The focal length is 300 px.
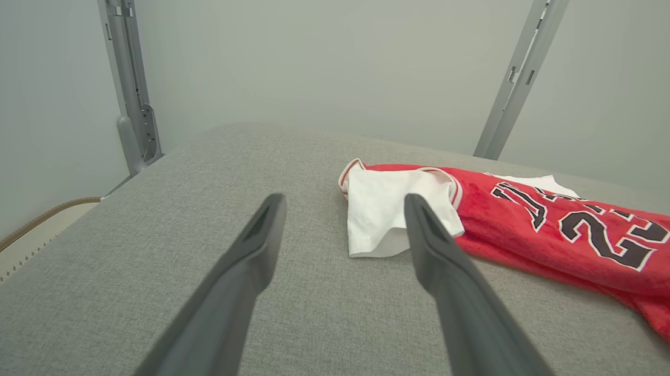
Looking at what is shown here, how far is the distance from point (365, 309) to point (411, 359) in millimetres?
47

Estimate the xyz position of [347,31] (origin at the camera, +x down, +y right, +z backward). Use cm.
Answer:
(-38.6, 3.1, -71.9)

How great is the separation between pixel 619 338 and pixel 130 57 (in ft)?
3.413

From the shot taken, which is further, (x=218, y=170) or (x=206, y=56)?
(x=206, y=56)

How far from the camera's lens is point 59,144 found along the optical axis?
0.570 metres

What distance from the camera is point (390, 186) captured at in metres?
0.296

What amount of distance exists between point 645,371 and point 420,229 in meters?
0.287

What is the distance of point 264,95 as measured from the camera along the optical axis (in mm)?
821

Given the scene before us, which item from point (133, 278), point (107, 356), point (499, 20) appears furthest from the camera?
point (499, 20)

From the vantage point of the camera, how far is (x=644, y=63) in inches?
26.62

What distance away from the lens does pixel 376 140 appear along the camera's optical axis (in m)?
0.528

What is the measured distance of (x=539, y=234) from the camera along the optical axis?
0.920 feet

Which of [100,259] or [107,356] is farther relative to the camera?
[100,259]

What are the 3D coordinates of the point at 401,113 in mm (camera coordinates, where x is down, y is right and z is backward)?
(-204, 181, -804)

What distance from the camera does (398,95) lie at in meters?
0.782

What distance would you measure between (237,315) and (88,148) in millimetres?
796

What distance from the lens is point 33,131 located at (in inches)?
20.09

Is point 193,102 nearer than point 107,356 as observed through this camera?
No

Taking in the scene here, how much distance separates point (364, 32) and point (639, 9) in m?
0.627

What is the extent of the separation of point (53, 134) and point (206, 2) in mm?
453

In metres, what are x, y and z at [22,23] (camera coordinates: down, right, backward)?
(-0.276, -0.523, -0.459)

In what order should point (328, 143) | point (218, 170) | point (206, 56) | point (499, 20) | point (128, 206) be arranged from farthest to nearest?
point (206, 56)
point (499, 20)
point (328, 143)
point (218, 170)
point (128, 206)

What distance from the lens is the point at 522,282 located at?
272 mm
